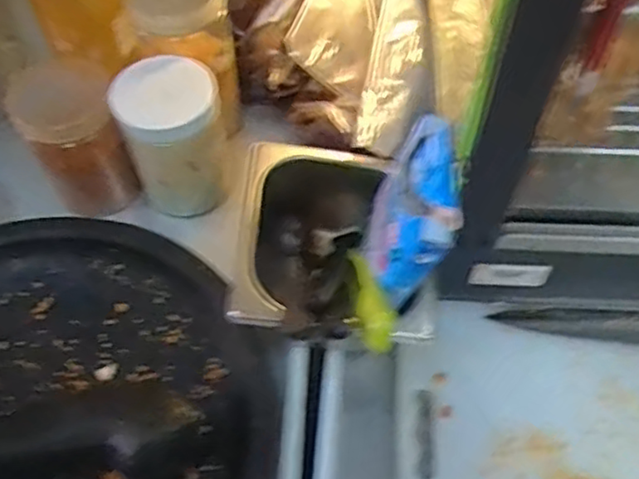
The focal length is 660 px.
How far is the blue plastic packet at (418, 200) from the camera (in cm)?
49.6
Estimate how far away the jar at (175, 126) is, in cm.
64.4
